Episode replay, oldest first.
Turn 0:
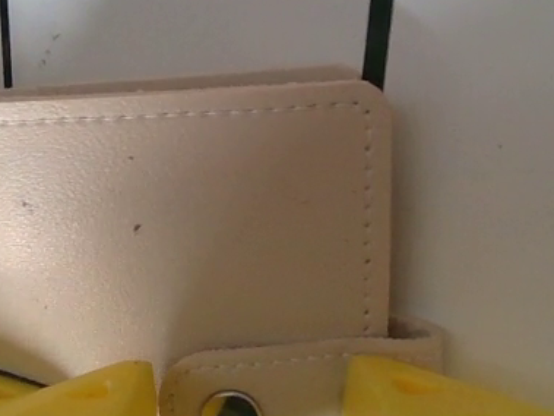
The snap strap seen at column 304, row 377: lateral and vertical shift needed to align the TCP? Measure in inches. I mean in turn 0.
0.3 inches right, 0.1 inches up.
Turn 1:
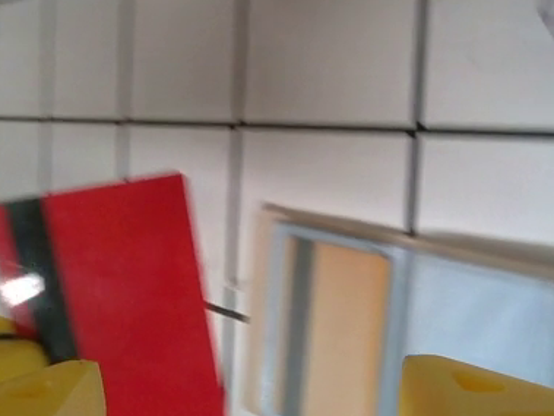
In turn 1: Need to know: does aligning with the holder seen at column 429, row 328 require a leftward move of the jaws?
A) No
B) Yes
A
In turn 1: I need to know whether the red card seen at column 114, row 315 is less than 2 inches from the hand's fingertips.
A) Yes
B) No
B
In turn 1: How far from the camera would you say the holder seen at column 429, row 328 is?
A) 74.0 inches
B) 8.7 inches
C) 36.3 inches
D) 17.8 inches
B
